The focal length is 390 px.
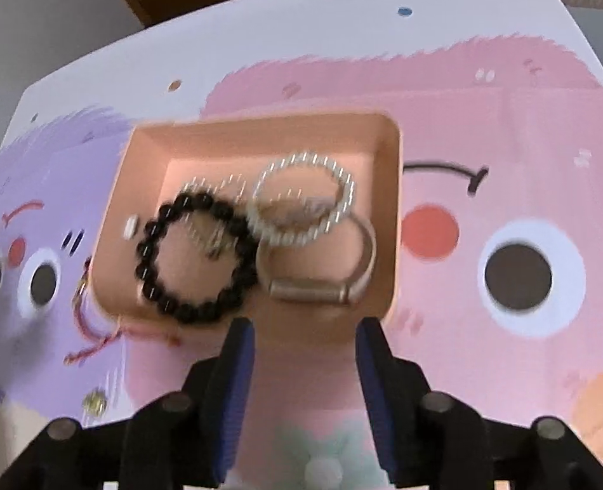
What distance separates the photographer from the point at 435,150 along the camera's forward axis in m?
0.231

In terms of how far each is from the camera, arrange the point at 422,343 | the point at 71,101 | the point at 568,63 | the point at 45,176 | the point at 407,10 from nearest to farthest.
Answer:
the point at 422,343 → the point at 568,63 → the point at 407,10 → the point at 45,176 → the point at 71,101

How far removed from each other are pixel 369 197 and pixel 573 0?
887 millimetres

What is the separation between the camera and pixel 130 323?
0.639 feet

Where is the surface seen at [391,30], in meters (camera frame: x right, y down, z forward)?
(0.073, -0.173, 0.274)

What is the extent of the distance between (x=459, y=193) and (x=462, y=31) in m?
0.149

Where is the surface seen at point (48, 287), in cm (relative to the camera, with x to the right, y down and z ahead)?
(-21.6, 3.9, 28.1)

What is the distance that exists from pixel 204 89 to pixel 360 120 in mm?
163

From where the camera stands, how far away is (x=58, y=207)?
0.309 metres

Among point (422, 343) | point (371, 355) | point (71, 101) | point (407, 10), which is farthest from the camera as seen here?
point (71, 101)

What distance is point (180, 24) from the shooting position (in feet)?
1.155

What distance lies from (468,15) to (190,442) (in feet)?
1.120

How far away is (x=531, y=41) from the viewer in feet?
0.782

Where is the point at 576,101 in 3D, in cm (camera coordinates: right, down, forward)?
(19.8, -10.1, 21.3)

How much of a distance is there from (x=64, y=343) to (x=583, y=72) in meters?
0.455

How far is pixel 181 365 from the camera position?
0.227 m

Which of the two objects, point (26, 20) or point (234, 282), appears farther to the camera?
point (26, 20)

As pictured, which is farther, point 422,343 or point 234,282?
point 234,282

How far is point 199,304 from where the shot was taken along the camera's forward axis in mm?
230

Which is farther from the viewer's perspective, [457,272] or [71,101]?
[71,101]

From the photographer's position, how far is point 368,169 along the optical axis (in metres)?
0.236

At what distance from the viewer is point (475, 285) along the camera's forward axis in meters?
0.198

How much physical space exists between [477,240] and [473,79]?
12.3cm
